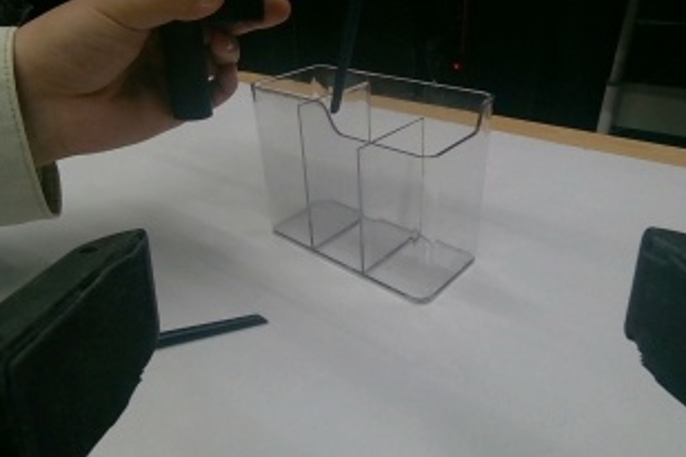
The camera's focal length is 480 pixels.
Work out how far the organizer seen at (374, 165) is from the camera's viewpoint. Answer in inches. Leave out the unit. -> 9.4
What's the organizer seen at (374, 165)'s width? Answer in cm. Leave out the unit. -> 13.1
